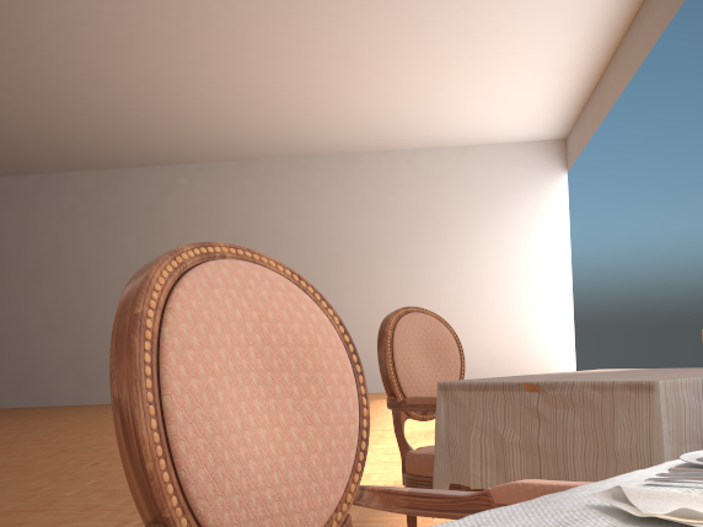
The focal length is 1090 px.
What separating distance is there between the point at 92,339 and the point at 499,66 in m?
8.94

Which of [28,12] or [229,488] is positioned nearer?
[229,488]

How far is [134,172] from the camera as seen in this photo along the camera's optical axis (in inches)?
734

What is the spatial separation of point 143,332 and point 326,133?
1554 centimetres

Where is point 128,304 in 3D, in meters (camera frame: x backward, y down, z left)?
(-1.18, 0.04, 0.24)

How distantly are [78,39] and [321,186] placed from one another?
25.0 feet

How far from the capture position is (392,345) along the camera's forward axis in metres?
3.80

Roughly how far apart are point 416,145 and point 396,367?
1438cm

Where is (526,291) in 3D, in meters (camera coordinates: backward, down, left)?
(-17.91, 0.47, -2.86)

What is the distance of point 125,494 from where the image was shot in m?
6.18

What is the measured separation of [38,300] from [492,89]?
890 centimetres

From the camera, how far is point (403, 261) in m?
18.1

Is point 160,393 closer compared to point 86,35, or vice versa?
point 160,393

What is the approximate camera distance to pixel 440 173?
18.2m

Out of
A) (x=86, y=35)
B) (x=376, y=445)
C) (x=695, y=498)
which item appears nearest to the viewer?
(x=695, y=498)

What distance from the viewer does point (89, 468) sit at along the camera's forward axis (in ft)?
25.4

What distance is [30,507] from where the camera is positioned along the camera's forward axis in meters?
5.78

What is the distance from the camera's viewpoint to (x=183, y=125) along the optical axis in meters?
15.5

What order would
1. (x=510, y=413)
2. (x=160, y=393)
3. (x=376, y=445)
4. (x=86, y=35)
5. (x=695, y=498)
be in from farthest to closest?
1. (x=86, y=35)
2. (x=376, y=445)
3. (x=510, y=413)
4. (x=160, y=393)
5. (x=695, y=498)

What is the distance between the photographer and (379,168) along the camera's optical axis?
18272 mm

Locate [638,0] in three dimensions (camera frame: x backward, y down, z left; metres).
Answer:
(-10.85, -2.52, -2.76)

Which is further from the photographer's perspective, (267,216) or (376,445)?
(267,216)

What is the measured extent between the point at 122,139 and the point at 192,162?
2.36 m
